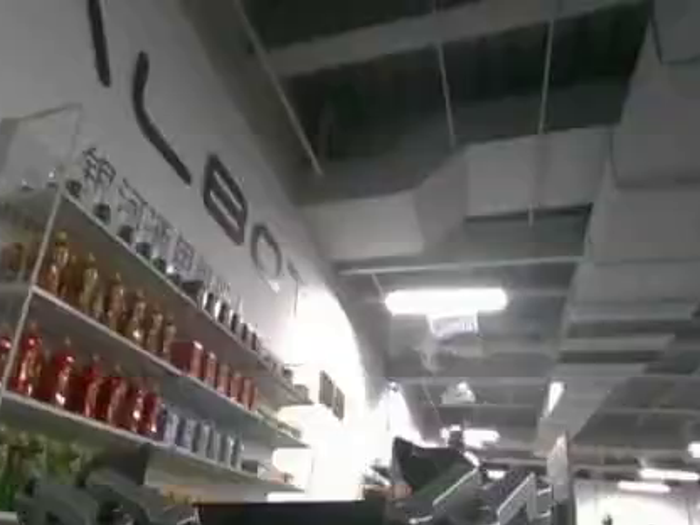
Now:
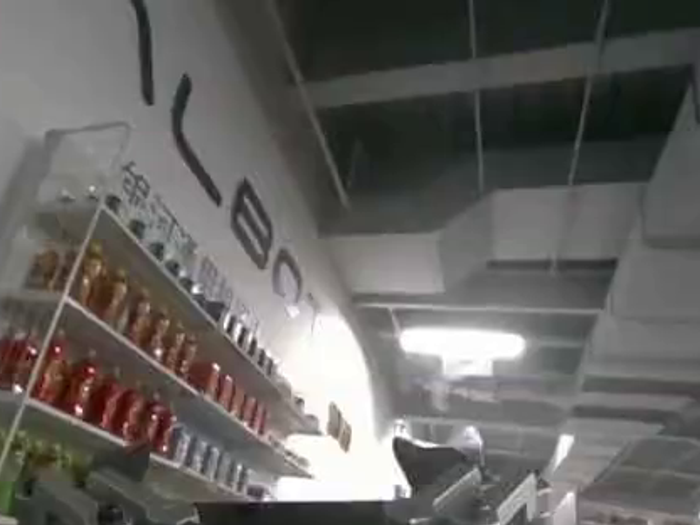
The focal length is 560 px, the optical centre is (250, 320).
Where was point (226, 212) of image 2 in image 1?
[196, 190]
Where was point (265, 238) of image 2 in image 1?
[239, 212]
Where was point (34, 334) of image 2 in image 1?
[6, 327]
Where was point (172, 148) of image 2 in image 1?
[135, 129]
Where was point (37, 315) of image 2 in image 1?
[7, 308]
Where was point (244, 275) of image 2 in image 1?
[221, 251]
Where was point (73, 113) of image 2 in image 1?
[27, 100]
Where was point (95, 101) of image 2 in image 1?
[48, 86]
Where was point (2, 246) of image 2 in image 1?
out of view
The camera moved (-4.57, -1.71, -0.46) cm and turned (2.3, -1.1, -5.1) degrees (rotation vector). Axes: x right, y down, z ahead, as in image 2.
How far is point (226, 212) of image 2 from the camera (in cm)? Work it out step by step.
Same point in image 1: (196, 190)
Lens distortion: small
Without the rotation = (196, 190) rotated by (-2.3, 1.1, 5.1) degrees = (218, 210)
Shift in x = 218 - 226 = -8 px, too small to triangulate
Depth by eye ~ 330.1 cm
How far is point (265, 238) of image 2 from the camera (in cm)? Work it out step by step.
Same point in image 1: (239, 212)
Lens distortion: small
Without the rotation = (239, 212) rotated by (-2.3, 1.1, 5.1) degrees = (258, 235)
Shift in x = 258 - 265 = -7 px, too small to triangulate
Depth by eye ~ 382.5 cm
